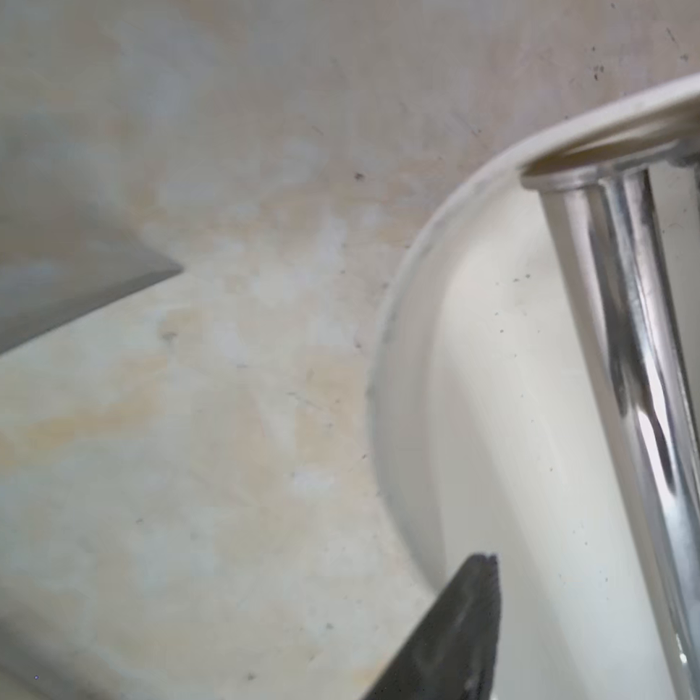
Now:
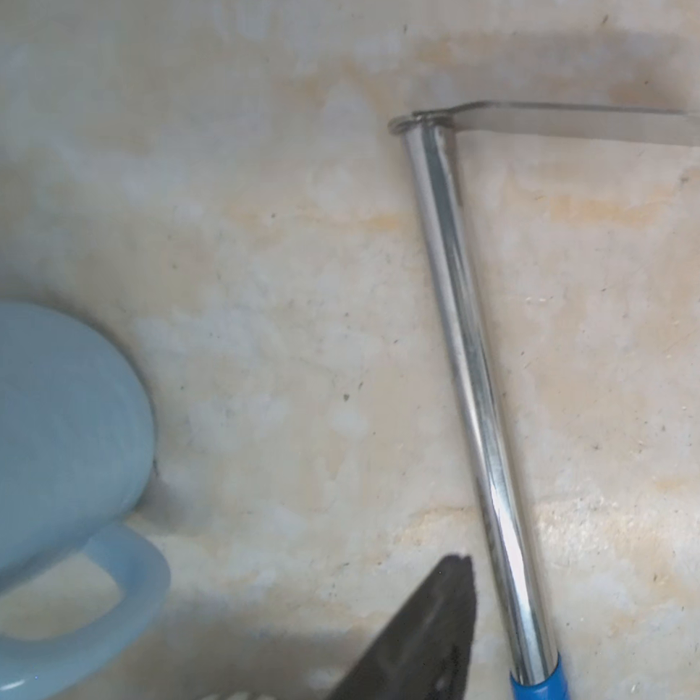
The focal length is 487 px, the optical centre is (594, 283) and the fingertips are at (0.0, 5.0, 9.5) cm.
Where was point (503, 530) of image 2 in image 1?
out of view
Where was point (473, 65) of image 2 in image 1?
out of view
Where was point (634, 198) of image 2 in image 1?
[105, 393]
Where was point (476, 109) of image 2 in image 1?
out of view
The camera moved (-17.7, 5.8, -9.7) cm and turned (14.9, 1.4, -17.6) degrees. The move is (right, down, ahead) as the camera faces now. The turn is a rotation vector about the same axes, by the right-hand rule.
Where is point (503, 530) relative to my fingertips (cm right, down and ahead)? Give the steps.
Match in image 1: out of view, so can't triangulate
Depth by eye ≈ 21.0 cm
Right of the camera ≈ -4.0 cm
Down from the camera ≈ 9.9 cm
From the fingertips = (right, down, depth) - fingertips = (-4.0, 9.9, 21.0) - (0.0, 5.0, 9.5) = (-4.0, 4.9, 11.5) cm
Between the fingers? no
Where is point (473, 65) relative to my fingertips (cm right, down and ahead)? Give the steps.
Match in image 1: out of view, so can't triangulate
Depth by eye ≈ 21.4 cm
Right of the camera ≈ -5.3 cm
Down from the camera ≈ -9.0 cm
From the fingertips = (right, down, depth) - fingertips = (-5.3, -9.0, 21.4) - (0.0, 5.0, 9.5) = (-5.3, -14.0, 11.9) cm
Between the fingers? no
